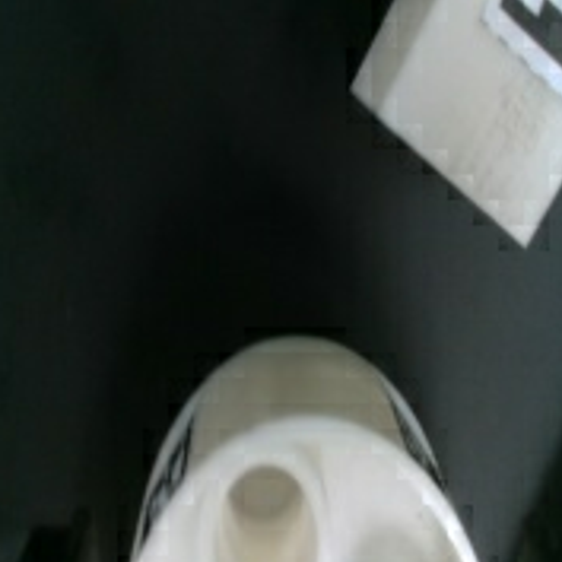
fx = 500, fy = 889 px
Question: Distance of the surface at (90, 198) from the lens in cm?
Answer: Approx. 13.6 centimetres.

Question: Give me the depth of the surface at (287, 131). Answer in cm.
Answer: Approx. 13.5 centimetres.

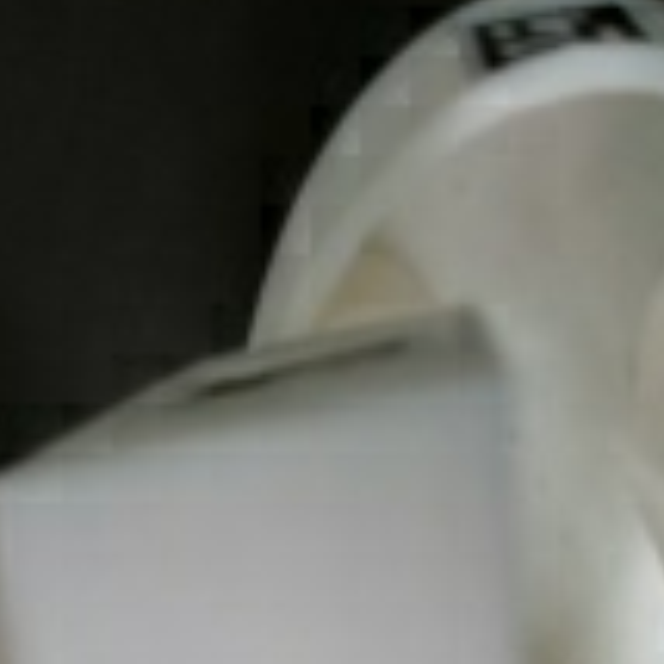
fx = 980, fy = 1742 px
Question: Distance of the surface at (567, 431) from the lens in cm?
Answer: Approx. 16.1 centimetres.

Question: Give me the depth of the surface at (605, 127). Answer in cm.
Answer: Approx. 15.0 centimetres.

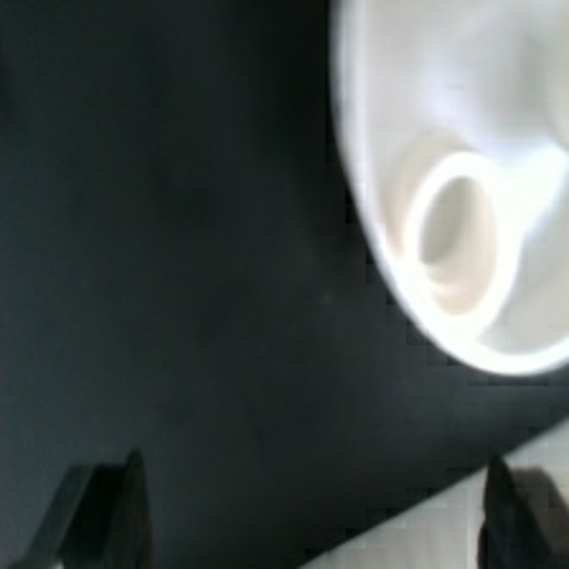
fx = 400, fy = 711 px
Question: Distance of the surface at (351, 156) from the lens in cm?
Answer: Approx. 14.6 centimetres.

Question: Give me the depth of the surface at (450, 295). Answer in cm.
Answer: Approx. 12.7 centimetres.

